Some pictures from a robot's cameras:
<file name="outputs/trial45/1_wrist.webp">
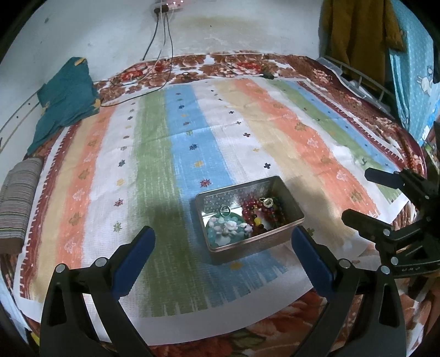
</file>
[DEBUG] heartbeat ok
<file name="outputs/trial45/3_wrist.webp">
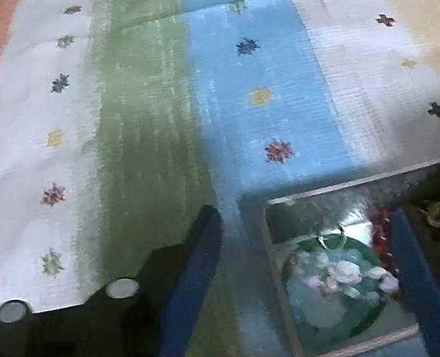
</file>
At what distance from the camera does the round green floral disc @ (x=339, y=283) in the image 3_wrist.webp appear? I'd say 9.7 inches.
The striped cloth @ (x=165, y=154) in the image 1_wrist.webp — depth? It's about 15.4 inches away.
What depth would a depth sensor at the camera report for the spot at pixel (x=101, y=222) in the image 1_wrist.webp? 10.4 inches or so.
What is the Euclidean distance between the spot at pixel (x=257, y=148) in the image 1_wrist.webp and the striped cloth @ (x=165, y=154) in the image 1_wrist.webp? I'd say 8.8 inches.
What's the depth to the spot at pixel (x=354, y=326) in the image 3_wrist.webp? Approximately 9.2 inches.
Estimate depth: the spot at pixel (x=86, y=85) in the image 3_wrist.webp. Close to 13.9 inches.
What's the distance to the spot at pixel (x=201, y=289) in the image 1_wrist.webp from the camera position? Its depth is about 8.0 inches.
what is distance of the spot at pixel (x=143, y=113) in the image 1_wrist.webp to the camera The camera is 20.2 inches from the spot at pixel (x=143, y=113) in the image 1_wrist.webp.
